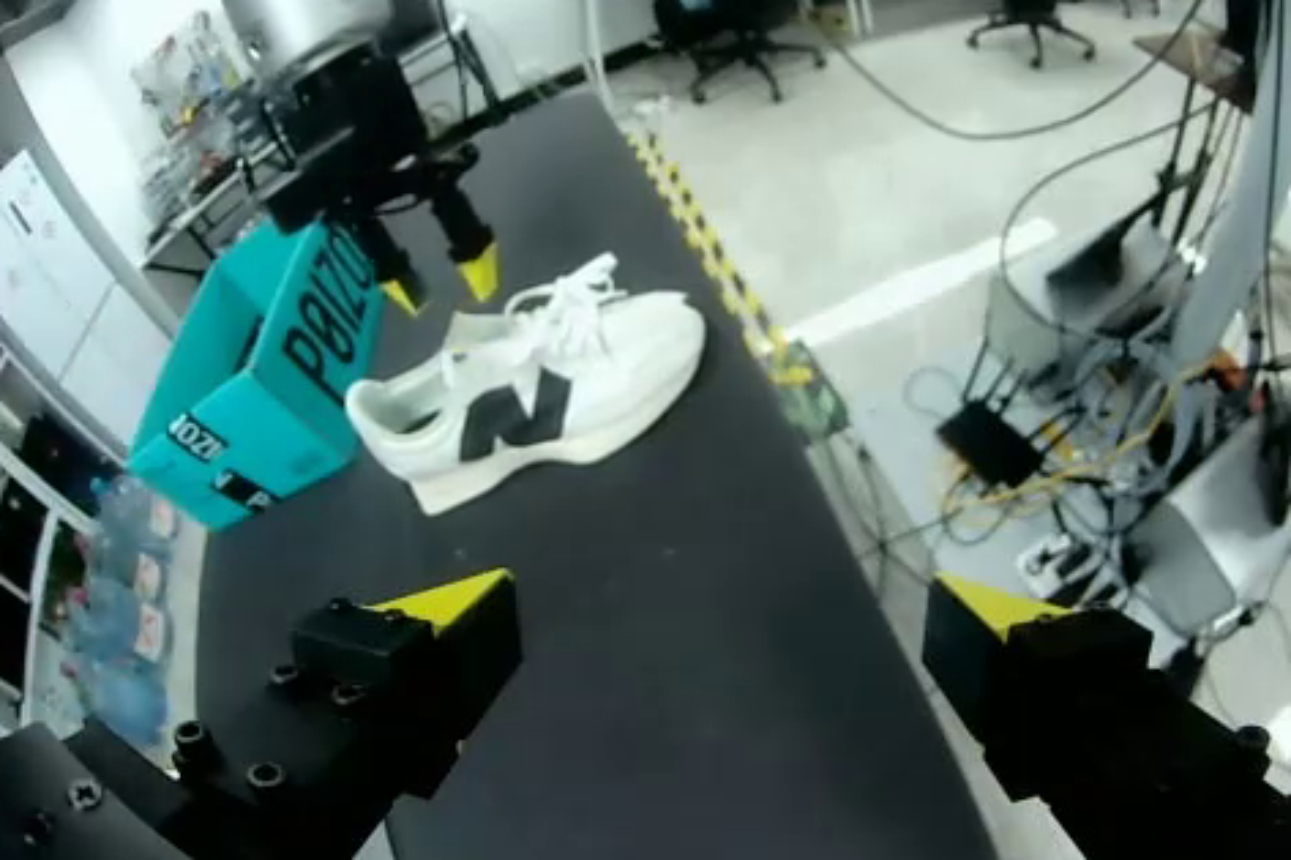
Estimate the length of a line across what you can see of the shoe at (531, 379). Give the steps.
Real size ≈ 12.3 cm
Opposite edges: (499, 320), (577, 464)
Size in pixels = sqrt((577 - 499)^2 + (464 - 320)^2) = 164 px
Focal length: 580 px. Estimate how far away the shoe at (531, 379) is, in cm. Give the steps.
Depth = focal length * real size / size in pixels = 580 * 12.3 / 164 = 43.5 cm
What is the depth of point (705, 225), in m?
1.850
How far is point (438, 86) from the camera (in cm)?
274.6
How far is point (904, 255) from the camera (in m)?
1.595
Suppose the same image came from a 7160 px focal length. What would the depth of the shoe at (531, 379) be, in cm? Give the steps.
Depth = focal length * real size / size in pixels = 7160 * 12.3 / 164 = 537.0 cm
